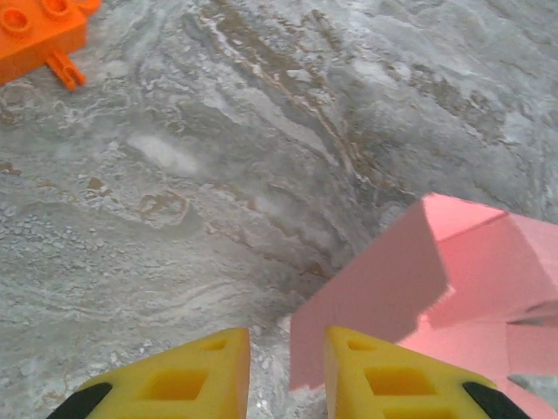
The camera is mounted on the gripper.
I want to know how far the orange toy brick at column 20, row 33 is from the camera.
5.2 in

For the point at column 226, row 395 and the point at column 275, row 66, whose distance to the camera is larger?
the point at column 275, row 66

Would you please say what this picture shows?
It shows a yellow two-fingered gripper over a marbled grey surface, with a folded pink object and part of an orange toy brick in view.

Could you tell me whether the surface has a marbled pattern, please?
Yes, it does.

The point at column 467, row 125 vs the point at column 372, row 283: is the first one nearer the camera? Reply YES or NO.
NO

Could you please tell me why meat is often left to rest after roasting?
Resting helps the meat hold on to more of its juices when it is sliced.

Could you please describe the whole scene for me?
A pink object that looks like folded paper or card stands on a grey, marbled surface with brown and white streaks. Part of an orange toy brick with round studs is visible in the upper left corner. Two yellow gripper fingers reach in from the bottom edge.

